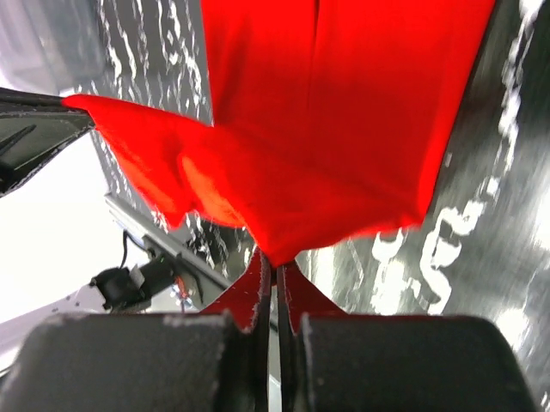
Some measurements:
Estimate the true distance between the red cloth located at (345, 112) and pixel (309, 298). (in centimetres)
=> 17.6
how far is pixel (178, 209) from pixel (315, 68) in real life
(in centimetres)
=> 13.5
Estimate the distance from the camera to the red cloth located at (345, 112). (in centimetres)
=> 23.3
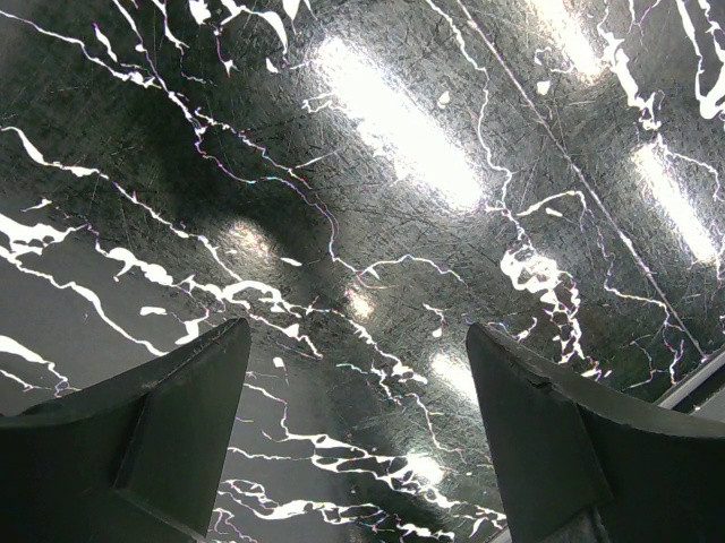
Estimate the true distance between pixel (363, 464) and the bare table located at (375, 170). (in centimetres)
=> 19.3
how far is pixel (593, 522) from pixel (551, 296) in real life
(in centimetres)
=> 20.5
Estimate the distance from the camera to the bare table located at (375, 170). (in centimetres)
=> 20.3
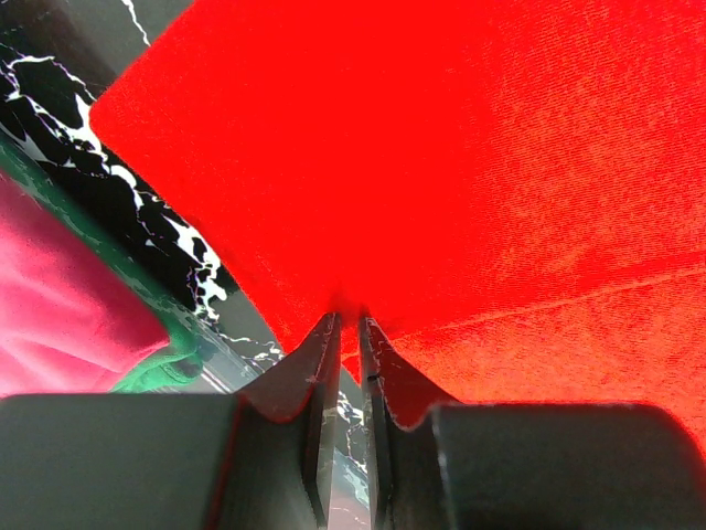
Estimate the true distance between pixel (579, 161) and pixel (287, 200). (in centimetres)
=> 8.4
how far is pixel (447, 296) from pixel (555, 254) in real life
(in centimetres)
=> 3.6
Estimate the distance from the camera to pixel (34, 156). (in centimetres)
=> 15.7
